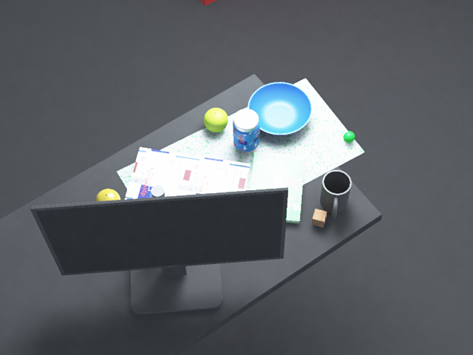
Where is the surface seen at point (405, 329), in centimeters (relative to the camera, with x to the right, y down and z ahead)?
(56.6, 50.9, 277.2)

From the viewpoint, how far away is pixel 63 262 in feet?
6.116

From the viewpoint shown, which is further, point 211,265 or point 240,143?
point 240,143

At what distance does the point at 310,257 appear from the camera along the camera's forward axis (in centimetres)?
202.4

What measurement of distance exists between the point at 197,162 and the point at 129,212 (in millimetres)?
507

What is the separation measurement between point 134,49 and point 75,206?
73.22 inches

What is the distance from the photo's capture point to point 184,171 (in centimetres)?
215.6

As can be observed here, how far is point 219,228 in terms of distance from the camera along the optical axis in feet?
5.830

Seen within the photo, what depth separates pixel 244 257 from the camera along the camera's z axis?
6.276ft

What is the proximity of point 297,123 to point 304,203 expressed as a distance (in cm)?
24.0

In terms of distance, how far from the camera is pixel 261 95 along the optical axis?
7.374ft

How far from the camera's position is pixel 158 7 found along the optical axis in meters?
3.530

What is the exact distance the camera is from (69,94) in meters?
3.300

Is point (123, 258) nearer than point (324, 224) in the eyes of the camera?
Yes

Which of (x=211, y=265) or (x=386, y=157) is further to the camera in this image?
(x=386, y=157)

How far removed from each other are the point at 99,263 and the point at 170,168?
14.97 inches

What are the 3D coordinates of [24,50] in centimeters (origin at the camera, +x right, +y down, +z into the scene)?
(-87.6, -52.4, 341.9)
